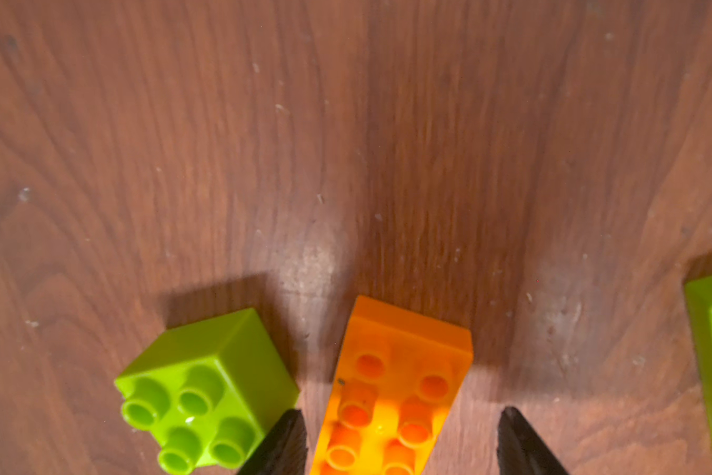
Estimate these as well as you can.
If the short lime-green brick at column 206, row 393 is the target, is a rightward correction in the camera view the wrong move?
Yes.
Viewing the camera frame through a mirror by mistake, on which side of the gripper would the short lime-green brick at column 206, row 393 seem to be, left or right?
Right.
